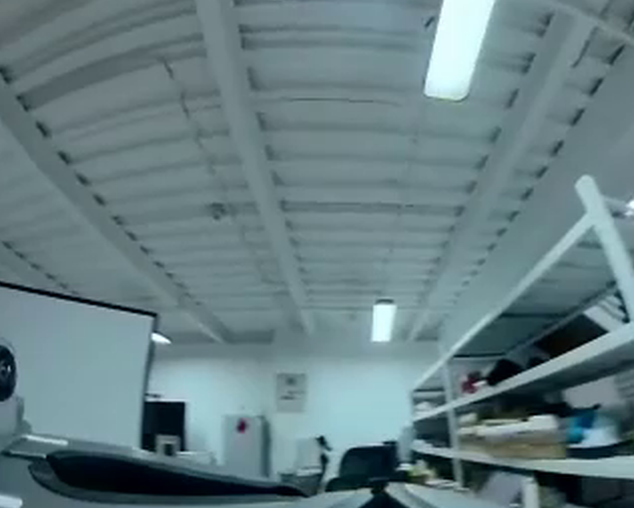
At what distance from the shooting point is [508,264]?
99.00 inches

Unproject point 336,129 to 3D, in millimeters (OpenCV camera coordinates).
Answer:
(102, -784, 1929)

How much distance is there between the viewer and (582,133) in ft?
4.949

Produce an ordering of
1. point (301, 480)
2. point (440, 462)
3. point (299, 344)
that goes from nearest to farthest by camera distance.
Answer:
point (301, 480)
point (440, 462)
point (299, 344)

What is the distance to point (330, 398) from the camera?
12.853ft

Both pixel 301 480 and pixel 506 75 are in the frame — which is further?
pixel 301 480

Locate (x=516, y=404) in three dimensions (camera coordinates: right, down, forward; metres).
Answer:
(1.362, 0.982, 1.589)

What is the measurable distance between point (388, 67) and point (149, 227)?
7.731 feet

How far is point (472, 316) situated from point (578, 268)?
248.7 cm

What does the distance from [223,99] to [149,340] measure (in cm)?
123.1

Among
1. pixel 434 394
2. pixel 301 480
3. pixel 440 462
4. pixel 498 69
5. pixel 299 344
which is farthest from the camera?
pixel 299 344

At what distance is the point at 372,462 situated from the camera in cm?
124.5

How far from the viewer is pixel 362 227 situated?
270.2cm

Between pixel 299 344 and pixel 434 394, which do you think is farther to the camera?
pixel 299 344

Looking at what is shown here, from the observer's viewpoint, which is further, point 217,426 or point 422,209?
point 217,426

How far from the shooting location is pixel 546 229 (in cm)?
195.0

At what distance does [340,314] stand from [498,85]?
3275 mm

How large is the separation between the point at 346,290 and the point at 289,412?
1928mm

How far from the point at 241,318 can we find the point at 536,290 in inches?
157.70

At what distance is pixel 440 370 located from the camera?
8.964ft

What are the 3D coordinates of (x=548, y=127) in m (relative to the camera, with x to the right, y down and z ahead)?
(1.441, -0.928, 1.645)

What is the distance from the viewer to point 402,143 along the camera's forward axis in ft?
6.427

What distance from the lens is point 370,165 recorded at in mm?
2142
